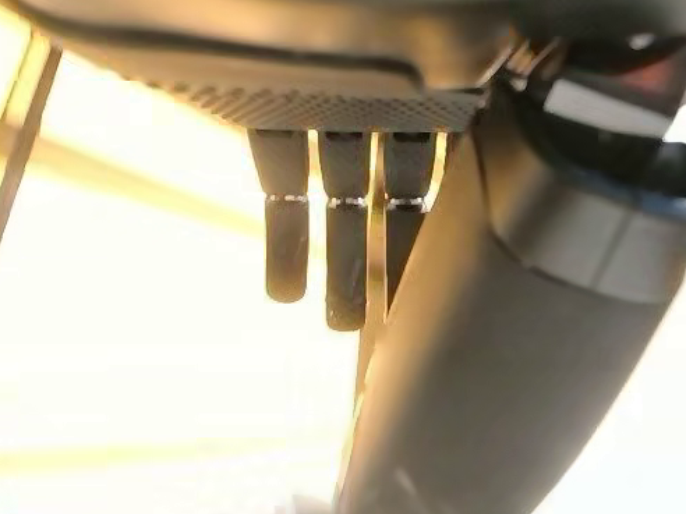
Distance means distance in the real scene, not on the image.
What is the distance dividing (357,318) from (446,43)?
121mm

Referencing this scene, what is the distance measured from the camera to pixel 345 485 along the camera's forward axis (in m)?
0.09

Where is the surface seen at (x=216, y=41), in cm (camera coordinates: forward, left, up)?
(5.3, 1.5, 2.6)

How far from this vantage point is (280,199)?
142mm

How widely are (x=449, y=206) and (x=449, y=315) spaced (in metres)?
0.02

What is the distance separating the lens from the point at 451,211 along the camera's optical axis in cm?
5.9

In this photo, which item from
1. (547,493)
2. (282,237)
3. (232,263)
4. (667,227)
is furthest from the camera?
(232,263)

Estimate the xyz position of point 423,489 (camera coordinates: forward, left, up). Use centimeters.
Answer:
(7.3, -1.4, -4.1)

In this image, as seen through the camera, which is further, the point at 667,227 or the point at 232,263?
the point at 232,263

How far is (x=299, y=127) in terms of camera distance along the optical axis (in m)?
0.08

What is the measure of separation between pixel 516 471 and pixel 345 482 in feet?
0.12

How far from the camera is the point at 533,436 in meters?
0.06

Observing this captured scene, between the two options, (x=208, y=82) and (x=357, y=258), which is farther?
(x=357, y=258)

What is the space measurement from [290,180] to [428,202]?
4.4 cm

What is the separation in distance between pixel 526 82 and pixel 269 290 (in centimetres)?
12.5

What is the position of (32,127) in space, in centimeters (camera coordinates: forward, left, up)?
(45.8, 30.3, 12.8)

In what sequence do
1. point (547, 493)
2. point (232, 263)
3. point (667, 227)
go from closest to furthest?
point (667, 227), point (547, 493), point (232, 263)

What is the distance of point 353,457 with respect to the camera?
83mm

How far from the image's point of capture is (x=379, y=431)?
0.07 metres

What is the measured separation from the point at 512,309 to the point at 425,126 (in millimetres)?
38

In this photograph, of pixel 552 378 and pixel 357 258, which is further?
pixel 357 258

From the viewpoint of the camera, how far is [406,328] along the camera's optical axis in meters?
0.07

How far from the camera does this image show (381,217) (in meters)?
0.15
